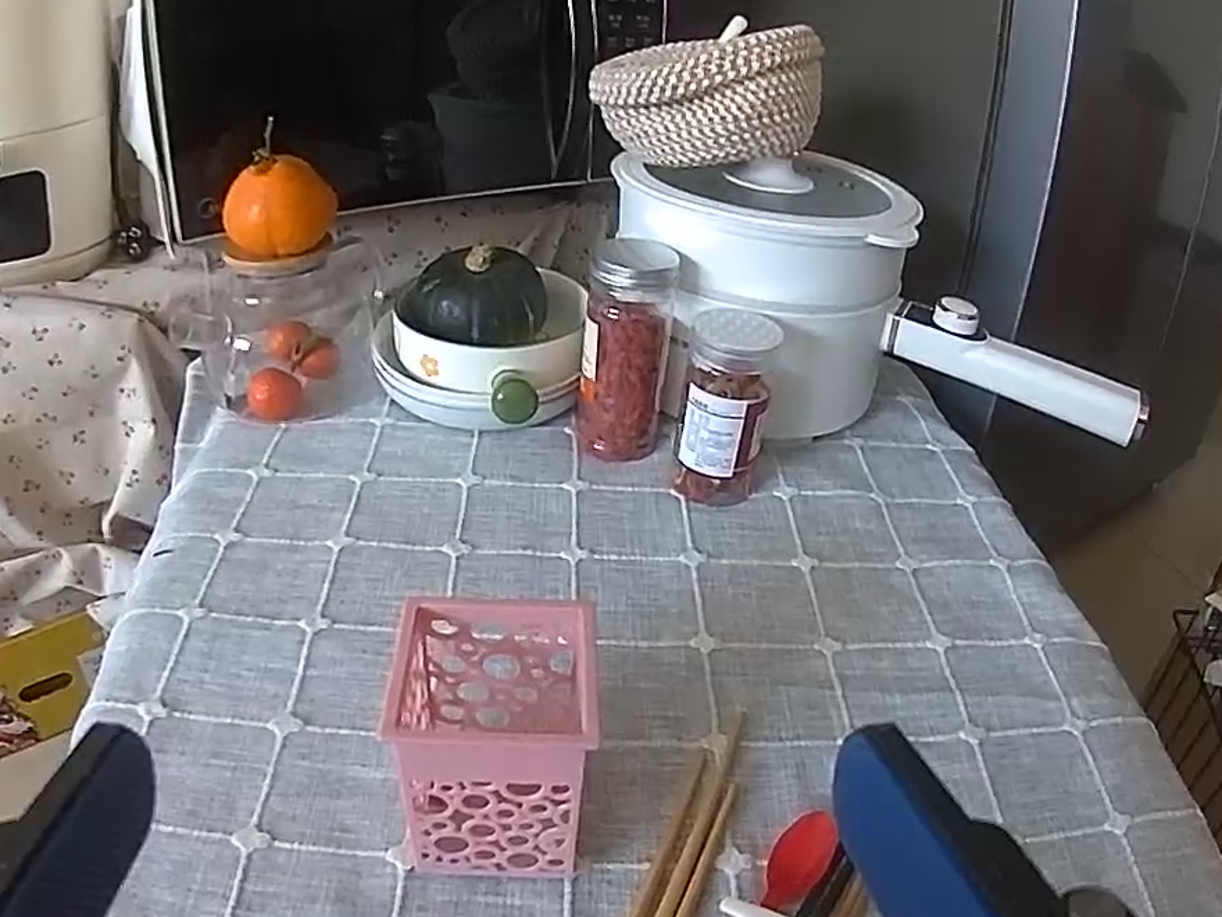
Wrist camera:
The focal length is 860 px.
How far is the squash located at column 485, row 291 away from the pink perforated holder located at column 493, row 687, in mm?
324
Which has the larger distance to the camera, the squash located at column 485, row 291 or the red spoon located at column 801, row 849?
squash
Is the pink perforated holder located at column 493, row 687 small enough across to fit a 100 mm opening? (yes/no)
Yes
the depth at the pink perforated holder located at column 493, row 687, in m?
0.363
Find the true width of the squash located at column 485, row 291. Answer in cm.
10.4
